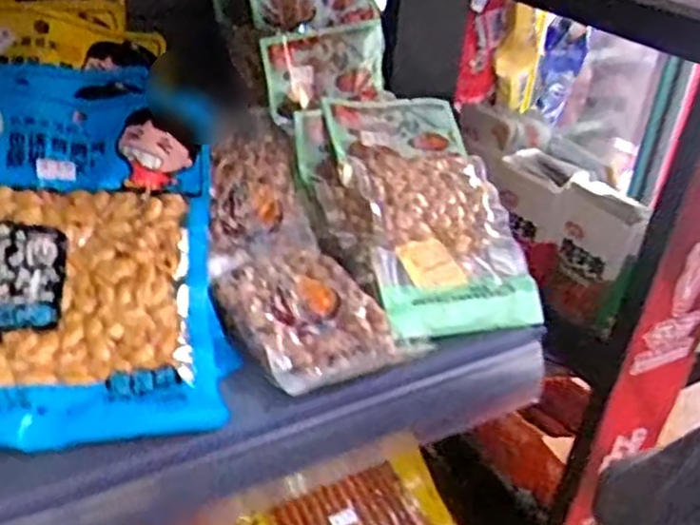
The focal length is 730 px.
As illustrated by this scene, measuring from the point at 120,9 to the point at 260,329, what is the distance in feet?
0.84

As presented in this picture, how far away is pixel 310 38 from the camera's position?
0.51 m

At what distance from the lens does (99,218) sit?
1.394 feet

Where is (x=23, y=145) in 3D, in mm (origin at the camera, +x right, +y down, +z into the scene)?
(-193, -69, 430)

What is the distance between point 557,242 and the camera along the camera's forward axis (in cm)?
62.9

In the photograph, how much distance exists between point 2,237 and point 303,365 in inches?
7.09

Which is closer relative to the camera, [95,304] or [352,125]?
[95,304]

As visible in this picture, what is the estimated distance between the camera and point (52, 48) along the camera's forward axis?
46.6 centimetres

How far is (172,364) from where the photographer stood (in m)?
0.39

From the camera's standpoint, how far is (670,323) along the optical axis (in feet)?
1.58

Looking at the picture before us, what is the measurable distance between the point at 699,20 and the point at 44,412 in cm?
40.2

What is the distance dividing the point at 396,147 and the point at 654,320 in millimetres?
209

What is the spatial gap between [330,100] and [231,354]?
20.7 cm

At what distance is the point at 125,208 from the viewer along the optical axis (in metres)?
0.43

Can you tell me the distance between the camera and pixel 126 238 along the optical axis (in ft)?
1.38

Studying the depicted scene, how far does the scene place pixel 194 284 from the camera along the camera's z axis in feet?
1.40

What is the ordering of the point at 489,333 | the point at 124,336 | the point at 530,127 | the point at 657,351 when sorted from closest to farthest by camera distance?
the point at 124,336
the point at 489,333
the point at 657,351
the point at 530,127

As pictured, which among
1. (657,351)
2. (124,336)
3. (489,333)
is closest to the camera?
(124,336)

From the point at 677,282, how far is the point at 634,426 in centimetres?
13.0

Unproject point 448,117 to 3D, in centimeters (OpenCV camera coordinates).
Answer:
(7.3, -10.8, 54.2)

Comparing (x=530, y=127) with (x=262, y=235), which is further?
(x=530, y=127)

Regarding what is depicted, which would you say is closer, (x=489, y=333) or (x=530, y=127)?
(x=489, y=333)

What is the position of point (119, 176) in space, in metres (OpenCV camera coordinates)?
(-0.139, -0.052, 0.439)
